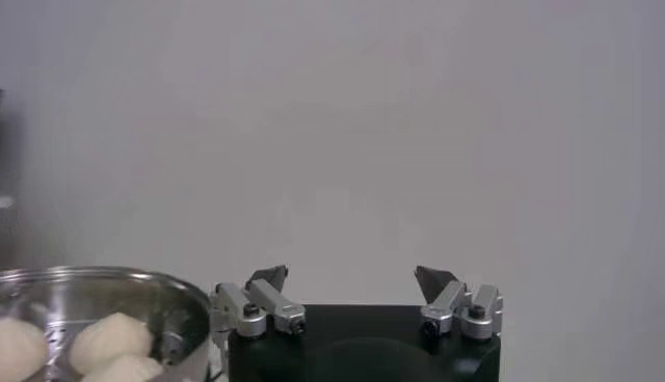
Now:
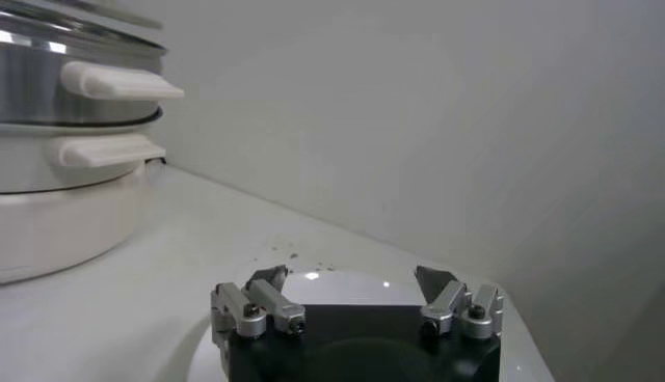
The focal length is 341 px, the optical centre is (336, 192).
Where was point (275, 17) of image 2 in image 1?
[348, 229]
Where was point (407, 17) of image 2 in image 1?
[498, 227]
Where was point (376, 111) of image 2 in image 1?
hidden
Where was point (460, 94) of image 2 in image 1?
[591, 322]
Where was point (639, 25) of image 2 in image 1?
out of view
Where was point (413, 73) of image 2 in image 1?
[515, 291]
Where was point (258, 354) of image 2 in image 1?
on the gripper
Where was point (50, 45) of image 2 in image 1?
out of view
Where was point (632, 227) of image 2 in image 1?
out of view
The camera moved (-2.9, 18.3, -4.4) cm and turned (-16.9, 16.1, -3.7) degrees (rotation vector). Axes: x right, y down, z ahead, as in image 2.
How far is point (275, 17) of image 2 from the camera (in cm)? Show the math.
Match in image 1: (348, 229)
Lens distortion: small
With the camera's turn undone = (348, 229) rotated by (16.9, -16.1, 3.7) degrees = (250, 124)
Shift in y = 124 - 17 = 107 px
Pixels from centre = 124 - 192 = -68 px
Depth = (focal length · move down - pixels from centre · move ahead) / shift = (341 · 18.3 - (-68) · (-4.4)) / 107 = (6240.3 - 299.2) / 107 = 5941.1 / 107 = 55.5 cm
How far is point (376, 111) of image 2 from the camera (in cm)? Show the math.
Match in image 1: hidden, so can't triangulate
Depth ≈ 55.1 cm
